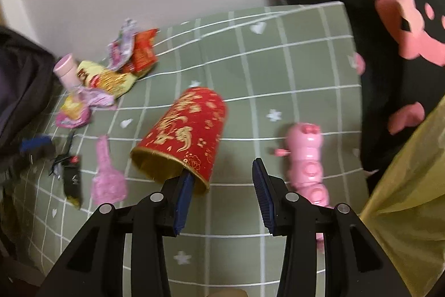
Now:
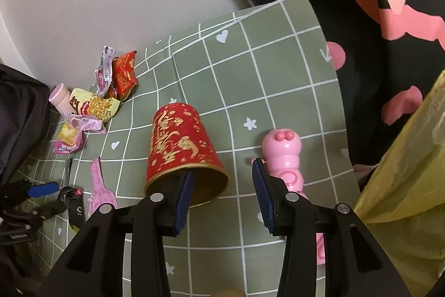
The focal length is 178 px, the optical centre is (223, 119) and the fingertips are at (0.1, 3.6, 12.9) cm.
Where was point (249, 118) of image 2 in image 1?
[274, 110]
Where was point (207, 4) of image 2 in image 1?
out of view
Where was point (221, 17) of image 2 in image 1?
[256, 9]
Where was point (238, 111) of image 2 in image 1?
[264, 101]
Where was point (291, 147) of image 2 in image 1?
[315, 140]
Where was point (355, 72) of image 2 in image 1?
[370, 81]
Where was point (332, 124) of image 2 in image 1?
[350, 124]
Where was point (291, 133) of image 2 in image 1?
[316, 127]
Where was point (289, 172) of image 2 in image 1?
[311, 163]
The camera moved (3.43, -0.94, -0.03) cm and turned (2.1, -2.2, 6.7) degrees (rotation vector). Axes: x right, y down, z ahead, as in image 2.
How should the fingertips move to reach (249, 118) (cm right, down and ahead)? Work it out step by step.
In image 1: (274, 110)
Lens distortion: small
With the camera's turn undone = (274, 110) rotated by (-2.1, 2.2, -6.7) degrees = (280, 110)
Disparity in x = 280 - 249 = 31 px
Pixels from centre = 280 - 223 = 57 px
Depth = (focal length × move right - pixels from centre × move ahead) / disparity = (178 × 3.43 - 57 × (-0.03)) / 31 = (610.54 - (-1.71)) / 31 = 612.25 / 31 = 19.8 cm
Right of the camera = (x - centre x) × depth / focal length = (249 - 223) × 19.8 / 178 = 2.9 cm
Down from the camera = (y - centre y) × depth / focal length = (118 - 119) × 19.8 / 178 = -0.1 cm
From the fingertips = (right, down, depth) - fingertips = (2.9, -0.1, 19.8) - (0.1, 3.6, 12.9) = (2.8, -3.7, 6.9) cm
Would closing now pinch that exact spot? no
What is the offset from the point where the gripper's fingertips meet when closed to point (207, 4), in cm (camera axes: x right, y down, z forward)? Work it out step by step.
In image 1: out of view, so can't triangulate
Depth by eye ≈ 21.1 cm
Right of the camera ≈ -2.3 cm
Down from the camera ≈ -16.3 cm
From the fingertips = (right, down, depth) - fingertips = (-2.3, -16.3, 21.1) - (0.1, 3.6, 12.9) = (-2.4, -19.9, 8.2) cm
Would closing now pinch that exact spot? no
